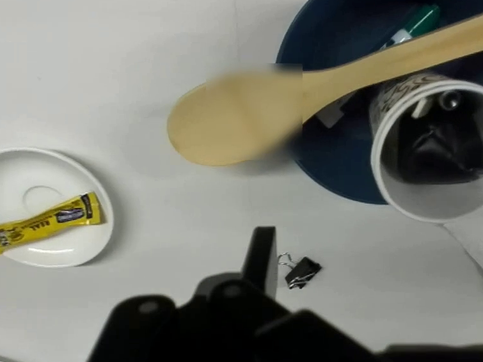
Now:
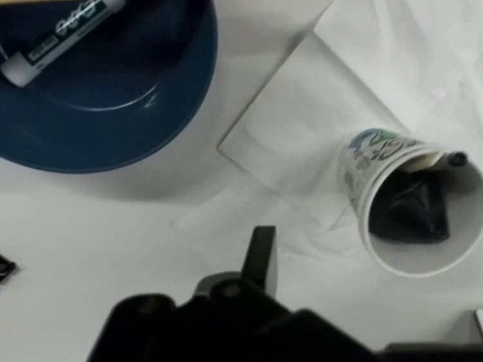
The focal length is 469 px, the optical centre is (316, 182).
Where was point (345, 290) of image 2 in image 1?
out of view
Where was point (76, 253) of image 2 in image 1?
[364, 253]
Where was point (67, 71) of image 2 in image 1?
[367, 114]
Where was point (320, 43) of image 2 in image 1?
out of view
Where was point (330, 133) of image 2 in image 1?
out of view
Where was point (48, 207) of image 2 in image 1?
[346, 221]
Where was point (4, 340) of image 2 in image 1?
hidden
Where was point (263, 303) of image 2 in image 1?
on the gripper
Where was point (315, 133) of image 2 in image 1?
out of view
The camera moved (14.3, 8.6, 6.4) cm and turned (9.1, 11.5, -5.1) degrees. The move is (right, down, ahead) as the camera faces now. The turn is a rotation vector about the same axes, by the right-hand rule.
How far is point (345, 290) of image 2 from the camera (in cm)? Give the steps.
In image 1: out of view, so can't triangulate
Estimated depth ≈ 45.6 cm
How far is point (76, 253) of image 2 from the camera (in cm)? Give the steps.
In image 1: (364, 253)
Lens distortion: small
With the camera's turn undone = (364, 253) rotated by (-9.1, -11.5, 5.1) degrees = (259, 332)
Parallax in x = 259 - 76 = 183 px
Pixels from centre = 259 - 316 = -57 px
Depth = (focal length · move right - pixels from centre · move ahead) / parallax = (469 · 14.3 - (-57) · 6.4) / 183 = (6706.7 - (-364.8)) / 183 = 7071.5 / 183 = 38.6 cm
